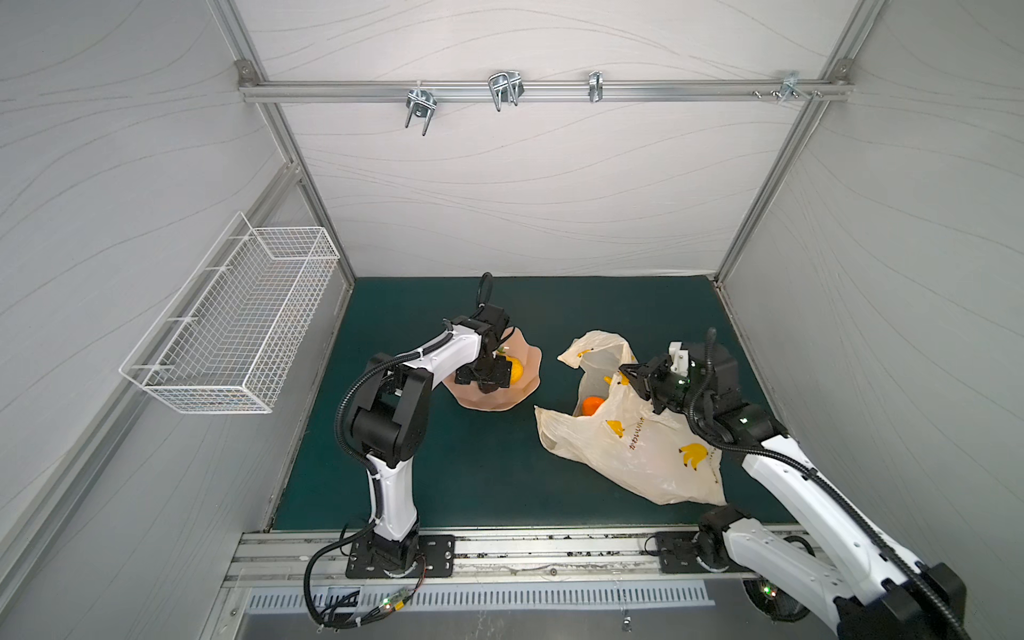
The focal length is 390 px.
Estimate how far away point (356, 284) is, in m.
1.254
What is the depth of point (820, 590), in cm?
48.8
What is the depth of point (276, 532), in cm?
79.7
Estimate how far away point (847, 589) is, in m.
0.475
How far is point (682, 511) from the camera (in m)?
0.802
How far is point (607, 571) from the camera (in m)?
0.738
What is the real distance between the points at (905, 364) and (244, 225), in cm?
126.3
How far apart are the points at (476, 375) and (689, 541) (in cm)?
53.6
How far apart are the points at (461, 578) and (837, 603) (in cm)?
57.8
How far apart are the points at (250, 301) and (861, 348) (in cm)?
119.9
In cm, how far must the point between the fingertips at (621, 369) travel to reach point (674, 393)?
14.0
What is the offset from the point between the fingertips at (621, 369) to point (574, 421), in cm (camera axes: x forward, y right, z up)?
-5.6, -10.2, -9.0
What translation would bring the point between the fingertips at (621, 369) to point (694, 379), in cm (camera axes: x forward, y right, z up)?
-17.6, 7.0, 0.9
